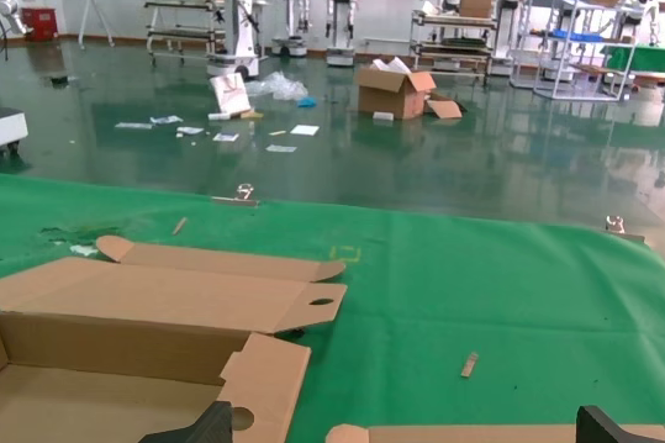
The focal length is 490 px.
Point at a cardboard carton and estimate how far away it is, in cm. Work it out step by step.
Location: (388, 91)
Endpoints: (359, 91), (424, 97)
Apparent size = sqrt((424 - 359)**2 + (97 - 91)**2) = 65 px
Physical size ~ 58.2 cm
Depth = focal length * physical size / apparent size = 490 * 58.2 / 65 = 438.7 cm
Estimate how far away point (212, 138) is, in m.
3.49
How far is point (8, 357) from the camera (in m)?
0.41
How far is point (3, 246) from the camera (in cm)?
58.7
